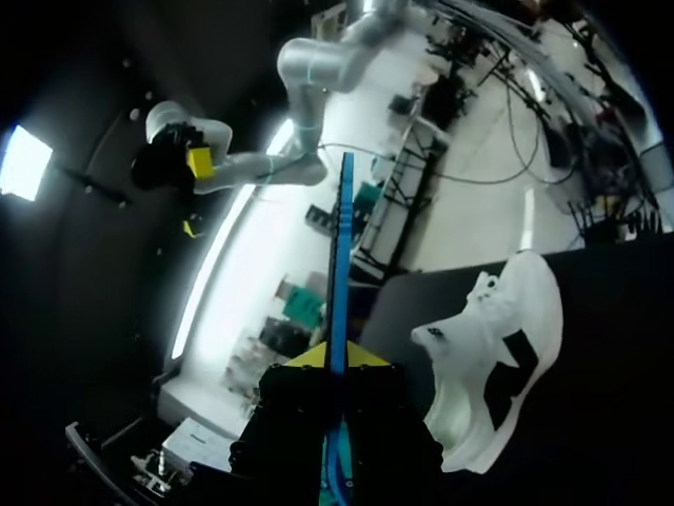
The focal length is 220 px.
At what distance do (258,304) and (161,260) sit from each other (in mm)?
1645

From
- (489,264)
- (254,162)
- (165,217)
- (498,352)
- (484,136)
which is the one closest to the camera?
(498,352)

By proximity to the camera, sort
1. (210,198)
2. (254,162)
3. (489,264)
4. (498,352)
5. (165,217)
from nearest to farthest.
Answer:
1. (498,352)
2. (489,264)
3. (254,162)
4. (165,217)
5. (210,198)

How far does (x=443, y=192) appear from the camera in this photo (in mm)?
2666

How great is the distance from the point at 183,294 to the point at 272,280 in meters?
1.520

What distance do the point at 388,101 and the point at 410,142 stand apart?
1.056 m

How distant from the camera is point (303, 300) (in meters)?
2.815

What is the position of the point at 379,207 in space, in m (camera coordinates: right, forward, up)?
(0.643, 3.329, 0.793)

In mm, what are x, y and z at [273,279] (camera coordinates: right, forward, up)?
(-931, 3111, -306)

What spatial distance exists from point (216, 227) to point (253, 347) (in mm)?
1866

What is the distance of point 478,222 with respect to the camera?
1653mm

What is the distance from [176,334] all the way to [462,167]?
443.1 cm

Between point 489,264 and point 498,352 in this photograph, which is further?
point 489,264

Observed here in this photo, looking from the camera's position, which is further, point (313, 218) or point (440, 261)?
point (313, 218)

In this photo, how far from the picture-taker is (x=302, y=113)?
0.485 meters

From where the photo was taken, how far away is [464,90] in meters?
2.633

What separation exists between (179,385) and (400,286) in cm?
392.1

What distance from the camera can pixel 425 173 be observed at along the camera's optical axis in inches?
138.80

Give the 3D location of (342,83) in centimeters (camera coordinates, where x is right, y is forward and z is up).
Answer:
(1.0, 35.3, 35.8)

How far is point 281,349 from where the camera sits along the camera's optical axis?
2.581 meters

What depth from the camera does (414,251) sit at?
285.8 centimetres

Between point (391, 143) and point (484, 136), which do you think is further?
point (391, 143)

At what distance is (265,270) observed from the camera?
311.9 cm
